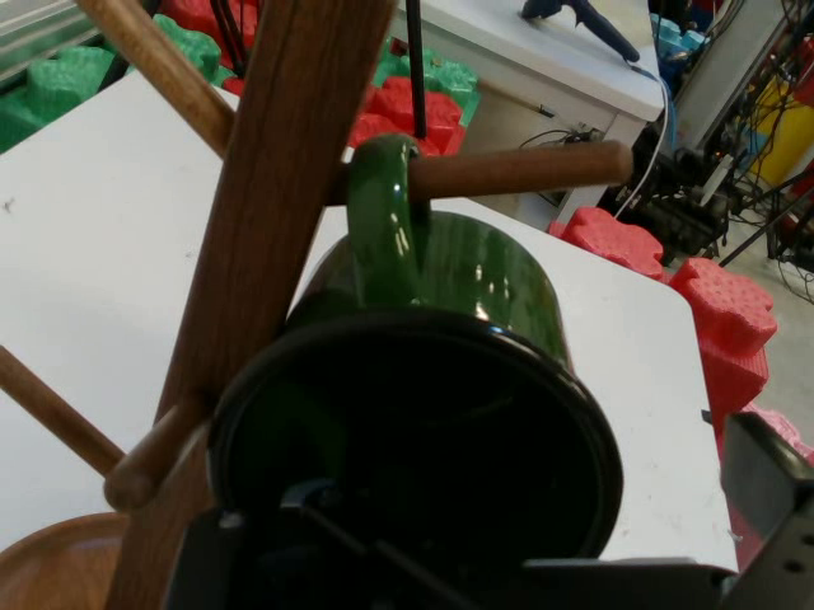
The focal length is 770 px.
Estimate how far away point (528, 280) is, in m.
0.192
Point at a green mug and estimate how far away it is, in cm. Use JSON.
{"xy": [416, 384], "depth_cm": 20.4}
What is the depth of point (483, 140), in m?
2.365
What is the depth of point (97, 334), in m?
0.484
